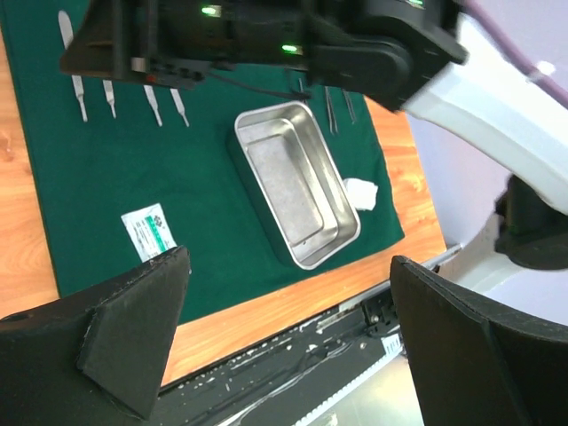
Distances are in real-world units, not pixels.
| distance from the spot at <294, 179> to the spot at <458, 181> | 491mm. |
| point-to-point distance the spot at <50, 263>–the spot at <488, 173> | 840mm. |
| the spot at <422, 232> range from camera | 772mm. |
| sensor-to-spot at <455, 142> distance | 824mm. |
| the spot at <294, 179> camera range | 566mm. |
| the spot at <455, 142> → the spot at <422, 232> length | 242mm. |
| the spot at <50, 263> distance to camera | 344mm. |
